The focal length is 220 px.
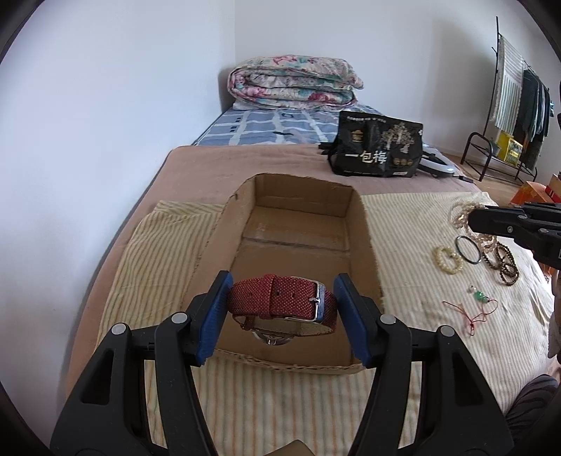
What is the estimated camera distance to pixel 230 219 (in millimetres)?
276

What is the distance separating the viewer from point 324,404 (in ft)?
0.49

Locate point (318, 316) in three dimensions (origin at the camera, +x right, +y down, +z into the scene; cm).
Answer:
(1.6, 4.2, 8.8)

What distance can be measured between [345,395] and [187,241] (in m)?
0.28

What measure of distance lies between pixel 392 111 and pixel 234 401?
79.54 inches

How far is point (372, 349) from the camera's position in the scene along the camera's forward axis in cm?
6.4

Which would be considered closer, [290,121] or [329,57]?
[290,121]

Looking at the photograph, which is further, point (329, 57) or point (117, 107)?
point (329, 57)

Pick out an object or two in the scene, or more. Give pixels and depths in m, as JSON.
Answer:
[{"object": "red-strapped wristwatch", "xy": [281, 303], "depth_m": 0.087}, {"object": "cardboard box", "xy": [298, 225], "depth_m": 0.328}]

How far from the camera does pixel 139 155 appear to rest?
0.39 metres

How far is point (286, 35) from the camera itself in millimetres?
1126

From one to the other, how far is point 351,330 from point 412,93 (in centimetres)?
204.6

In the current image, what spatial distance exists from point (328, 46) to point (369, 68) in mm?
363

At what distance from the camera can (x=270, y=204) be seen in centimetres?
35.8

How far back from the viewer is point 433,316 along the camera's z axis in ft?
0.69

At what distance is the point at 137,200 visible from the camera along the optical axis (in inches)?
15.47

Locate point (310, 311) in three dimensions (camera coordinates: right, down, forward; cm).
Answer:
(1.3, 3.9, 8.8)

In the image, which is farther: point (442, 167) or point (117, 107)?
point (442, 167)
